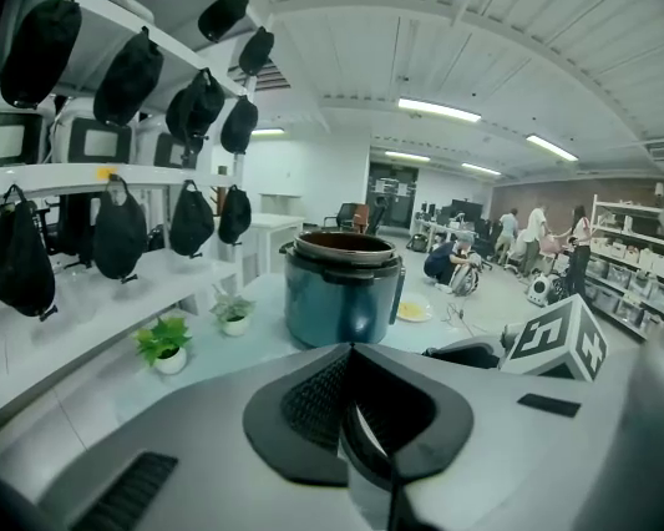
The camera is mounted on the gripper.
Prompt: closer to camera: pixel (263,102) or the blue-grey pressure cooker located at (341,284)?
Response: blue-grey pressure cooker located at (341,284)

